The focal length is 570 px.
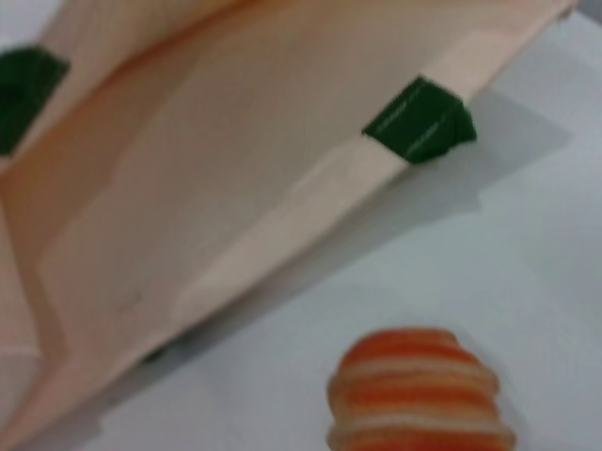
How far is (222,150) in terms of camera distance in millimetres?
314

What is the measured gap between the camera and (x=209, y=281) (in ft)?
0.850

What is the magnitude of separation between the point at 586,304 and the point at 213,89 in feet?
0.764

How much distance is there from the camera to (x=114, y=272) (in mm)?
271

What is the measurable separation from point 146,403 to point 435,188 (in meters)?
0.170

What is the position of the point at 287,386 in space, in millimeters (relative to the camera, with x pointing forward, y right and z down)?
(232, -8, 65)

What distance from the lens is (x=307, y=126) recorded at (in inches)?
12.18

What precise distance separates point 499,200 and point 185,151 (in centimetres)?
16.9

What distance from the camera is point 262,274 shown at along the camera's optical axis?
257 mm

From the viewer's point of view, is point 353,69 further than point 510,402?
Yes

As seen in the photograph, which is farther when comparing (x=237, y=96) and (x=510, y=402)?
(x=237, y=96)

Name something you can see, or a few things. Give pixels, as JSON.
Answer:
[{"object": "bread", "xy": [419, 395]}]

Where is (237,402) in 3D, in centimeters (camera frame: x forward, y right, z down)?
(23.0, -2.8, 7.1)

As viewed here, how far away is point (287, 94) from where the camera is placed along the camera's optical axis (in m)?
0.328

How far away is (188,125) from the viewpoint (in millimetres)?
331

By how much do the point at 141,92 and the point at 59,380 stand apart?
0.185 meters

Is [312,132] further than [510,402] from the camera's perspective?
Yes

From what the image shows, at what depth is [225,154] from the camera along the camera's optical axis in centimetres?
31.2
